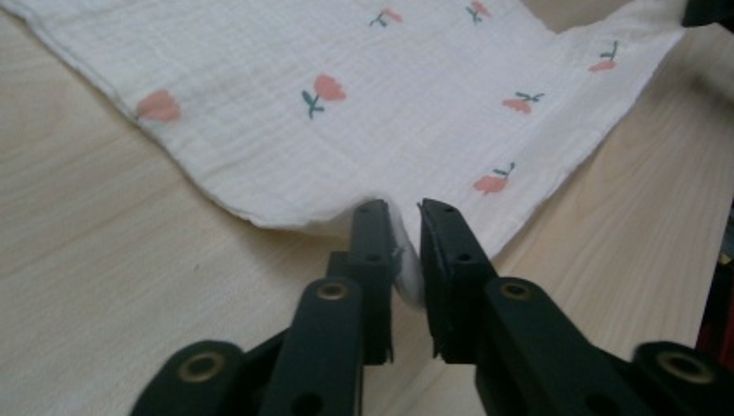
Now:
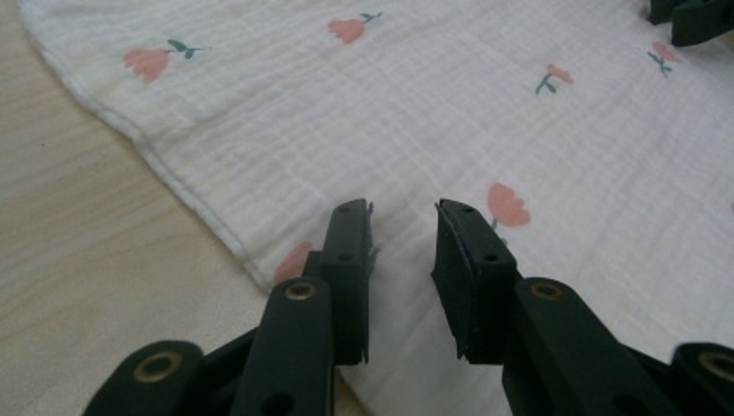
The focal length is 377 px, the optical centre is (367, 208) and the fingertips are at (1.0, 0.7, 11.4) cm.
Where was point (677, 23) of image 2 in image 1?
out of view
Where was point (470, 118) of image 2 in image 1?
[310, 35]
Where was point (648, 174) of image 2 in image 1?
[445, 80]
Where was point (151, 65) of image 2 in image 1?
out of view
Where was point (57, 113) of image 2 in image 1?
out of view
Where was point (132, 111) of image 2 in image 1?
out of view
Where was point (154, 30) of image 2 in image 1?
out of view
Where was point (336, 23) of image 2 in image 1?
out of view
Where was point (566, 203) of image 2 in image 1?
[375, 90]
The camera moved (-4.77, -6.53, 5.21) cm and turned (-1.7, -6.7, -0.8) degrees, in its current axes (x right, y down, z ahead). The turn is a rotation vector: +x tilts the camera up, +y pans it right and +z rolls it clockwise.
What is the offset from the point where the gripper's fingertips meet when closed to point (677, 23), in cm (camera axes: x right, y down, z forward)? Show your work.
In image 1: out of view, so can't triangulate
Estimated depth ≈ 19.8 cm
Right of the camera ≈ 16.5 cm
Down from the camera ≈ -9.8 cm
Offset = (right, down, depth) − fingertips = (16.5, -9.8, 19.8) − (1.0, 0.7, 11.4) = (15.5, -10.5, 8.4) cm
Between the fingers? no
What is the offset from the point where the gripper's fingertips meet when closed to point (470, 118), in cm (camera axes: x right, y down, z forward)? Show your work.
In image 1: (310, 35)
Lens distortion: small
Without the rotation = (310, 35) rotated by (1.7, 6.7, 0.8) degrees = (357, 23)
Disparity in x = 357 − 470 = -113 px
Pixels from centre = 357 − 367 = -10 px
Depth = (focal length × move right − pixels from centre × move ahead) / disparity = (377 × (-4.77) − (-10) × 5.21) / (-113) = (-1798.29 − (-52.1)) / (-113) = -1746.19 / (-113) = 15.5 cm
Right of the camera = (x − centre x) × depth / focal length = (470 − 367) × 15.5 / 377 = 4.2 cm
Down from the camera = (y − centre y) × depth / focal length = (118 − 208) × 15.5 / 377 = -3.7 cm
Offset = (right, down, depth) − fingertips = (4.2, -3.7, 15.5) − (1.0, 0.7, 11.4) = (3.2, -4.4, 4.1) cm
Between the fingers? no
